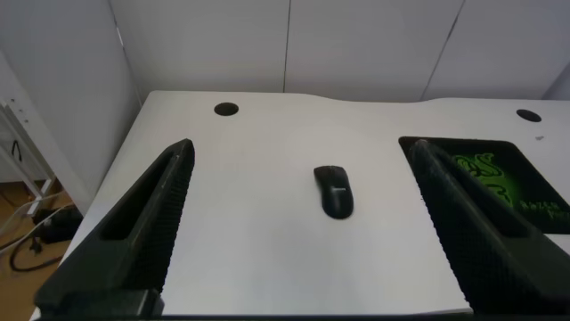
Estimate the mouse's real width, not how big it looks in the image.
51 millimeters
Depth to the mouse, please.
508 millimeters
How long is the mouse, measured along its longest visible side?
100 millimeters
